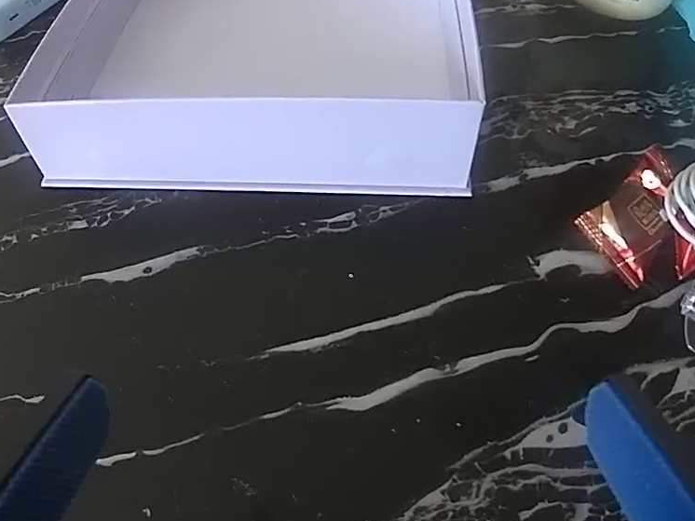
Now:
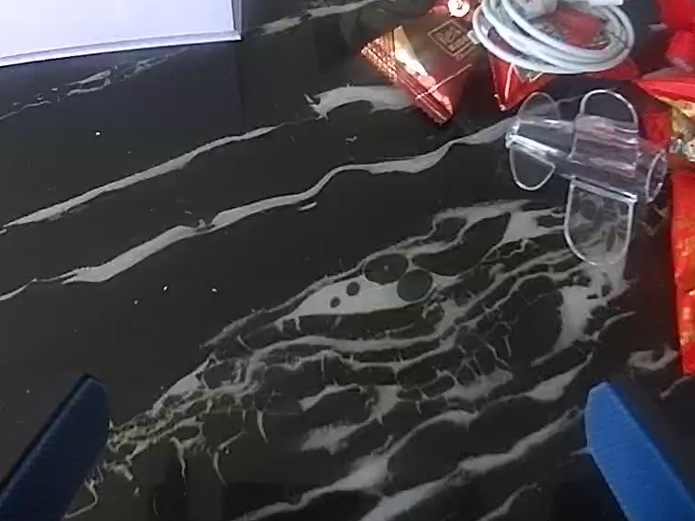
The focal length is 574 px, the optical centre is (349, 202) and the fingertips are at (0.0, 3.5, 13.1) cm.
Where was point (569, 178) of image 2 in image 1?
out of view
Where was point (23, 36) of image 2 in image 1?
[271, 170]
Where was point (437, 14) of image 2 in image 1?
[632, 185]
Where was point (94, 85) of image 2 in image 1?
[341, 225]
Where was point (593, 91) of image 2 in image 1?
out of view
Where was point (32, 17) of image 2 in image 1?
[282, 154]
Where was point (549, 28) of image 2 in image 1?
out of view
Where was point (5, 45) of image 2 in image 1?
[251, 174]
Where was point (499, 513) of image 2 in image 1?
out of view
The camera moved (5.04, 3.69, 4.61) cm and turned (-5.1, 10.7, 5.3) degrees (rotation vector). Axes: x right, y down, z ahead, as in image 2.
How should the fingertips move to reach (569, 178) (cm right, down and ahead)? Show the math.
Match in image 1: out of view, so can't triangulate
Estimated depth ~ 19.6 cm
Right of the camera ~ 7.9 cm
Down from the camera ~ -0.9 cm
From the fingertips = (right, down, depth) - fingertips = (7.9, -0.9, 19.6) - (0.0, 3.5, 13.1) = (7.9, -4.4, 6.5) cm
Between the fingers? no
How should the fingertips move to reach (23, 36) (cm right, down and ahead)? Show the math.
Match in image 1: (271, 170)
Lens distortion: too large to triangulate
Estimated depth ~ 20.4 cm
Right of the camera ~ -13.6 cm
Down from the camera ~ -6.9 cm
From the fingertips = (right, down, depth) - fingertips = (-13.6, -6.9, 20.4) - (0.0, 3.5, 13.1) = (-13.6, -10.4, 7.3) cm
Between the fingers? no
